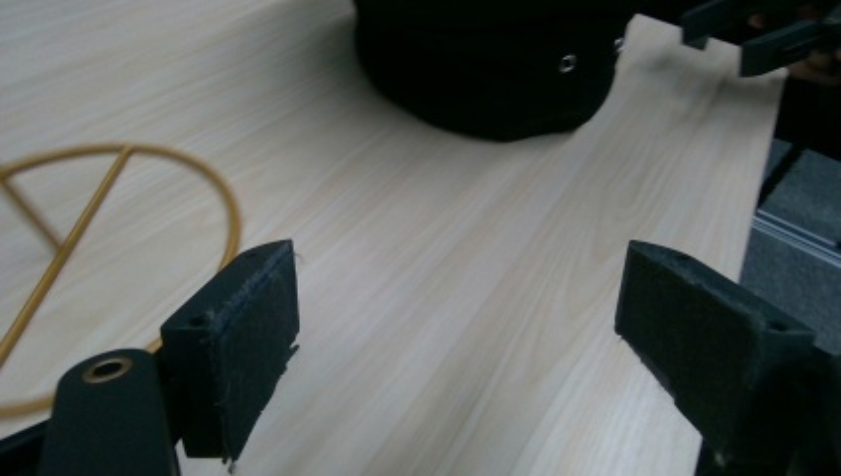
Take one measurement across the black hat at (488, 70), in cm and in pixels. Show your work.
Actual size: about 17.3 cm
Edge pixels: (365, 70), (613, 70)
Apparent size = 613 - 365 = 248 px
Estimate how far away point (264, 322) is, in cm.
8.0
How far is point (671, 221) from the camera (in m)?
0.26
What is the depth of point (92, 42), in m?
0.33
